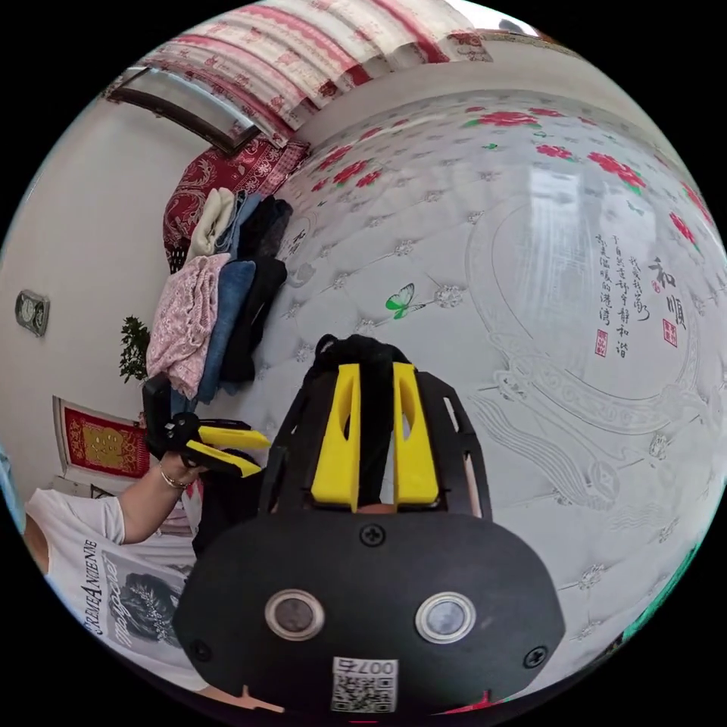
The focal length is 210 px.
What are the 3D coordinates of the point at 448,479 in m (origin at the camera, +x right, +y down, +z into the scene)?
(0.028, 0.035, 0.062)

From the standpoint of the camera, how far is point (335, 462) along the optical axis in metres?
0.069

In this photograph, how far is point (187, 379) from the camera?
352mm

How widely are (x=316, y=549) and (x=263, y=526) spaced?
0.016 meters

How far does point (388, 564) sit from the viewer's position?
0.126 feet

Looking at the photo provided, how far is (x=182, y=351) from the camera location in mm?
348

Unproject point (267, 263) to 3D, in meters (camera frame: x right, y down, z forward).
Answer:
(-0.207, -0.235, 0.398)

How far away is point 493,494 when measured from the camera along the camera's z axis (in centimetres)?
18.7

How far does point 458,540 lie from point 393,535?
1.7cm

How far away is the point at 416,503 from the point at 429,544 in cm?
1.7

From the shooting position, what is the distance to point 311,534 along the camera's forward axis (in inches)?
1.75

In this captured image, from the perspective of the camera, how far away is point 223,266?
0.355 meters

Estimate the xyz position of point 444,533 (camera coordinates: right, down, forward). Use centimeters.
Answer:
(2.1, 4.2, 4.4)

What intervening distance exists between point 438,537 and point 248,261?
493 mm

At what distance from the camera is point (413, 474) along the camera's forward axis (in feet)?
0.212

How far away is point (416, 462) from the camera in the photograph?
0.068 meters
